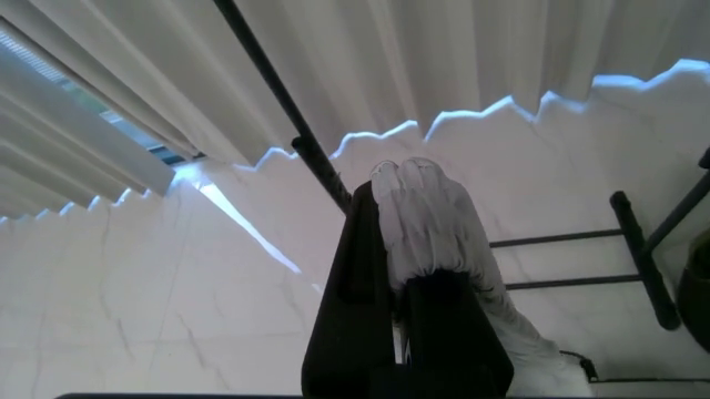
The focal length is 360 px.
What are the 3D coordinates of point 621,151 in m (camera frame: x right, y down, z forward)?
(0.914, -0.170, 1.219)

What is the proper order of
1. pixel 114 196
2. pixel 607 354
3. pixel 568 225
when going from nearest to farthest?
1. pixel 607 354
2. pixel 568 225
3. pixel 114 196

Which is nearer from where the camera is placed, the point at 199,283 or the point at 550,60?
the point at 550,60

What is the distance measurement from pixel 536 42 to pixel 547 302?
2.672 feet

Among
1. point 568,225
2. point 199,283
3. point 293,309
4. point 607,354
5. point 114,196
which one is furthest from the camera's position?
point 114,196

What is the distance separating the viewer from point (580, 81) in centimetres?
126.7

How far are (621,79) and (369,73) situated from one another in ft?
3.052

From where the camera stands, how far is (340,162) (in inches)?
62.47

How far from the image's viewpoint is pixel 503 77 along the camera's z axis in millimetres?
1326

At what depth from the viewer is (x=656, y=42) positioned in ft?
3.825

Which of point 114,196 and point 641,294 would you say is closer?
point 641,294

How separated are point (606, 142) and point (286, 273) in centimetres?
125.3

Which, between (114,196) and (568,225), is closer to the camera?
(568,225)

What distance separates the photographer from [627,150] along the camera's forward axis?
3.983 ft

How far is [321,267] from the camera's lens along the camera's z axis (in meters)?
1.372

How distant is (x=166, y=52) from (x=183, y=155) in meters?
0.635

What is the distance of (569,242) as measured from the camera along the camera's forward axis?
3.698 feet

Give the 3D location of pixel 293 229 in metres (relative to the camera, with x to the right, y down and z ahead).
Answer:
(-0.248, 0.120, 1.492)

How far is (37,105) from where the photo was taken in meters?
1.370

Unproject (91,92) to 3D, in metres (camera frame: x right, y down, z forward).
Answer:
(-1.027, -0.426, 1.394)

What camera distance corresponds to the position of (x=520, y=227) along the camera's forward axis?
1.205 m

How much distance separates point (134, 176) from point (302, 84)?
0.978m

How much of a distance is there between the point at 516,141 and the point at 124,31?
1413 mm
